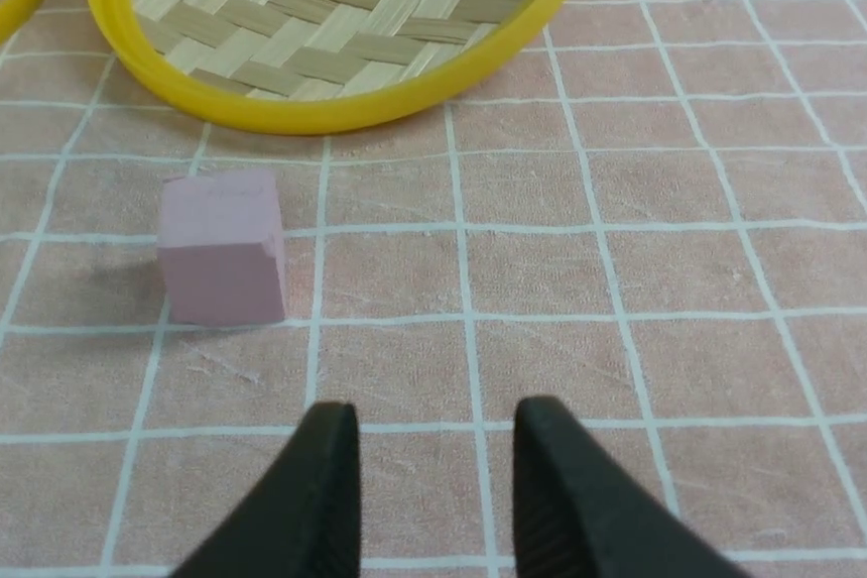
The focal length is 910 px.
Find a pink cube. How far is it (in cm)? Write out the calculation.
Pixel: (222, 216)
Opposite edges: (214, 174), (227, 326)
Size in pixels = √((227 - 214)² + (326 - 174)²) = 153 px
Actual size ≈ 4.7 cm
Depth = focal length × actual size / size in pixels = 910 × 4.7 / 153 = 28.0 cm
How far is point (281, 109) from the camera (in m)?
0.352
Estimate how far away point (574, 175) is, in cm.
33.9
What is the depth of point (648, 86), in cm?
38.2
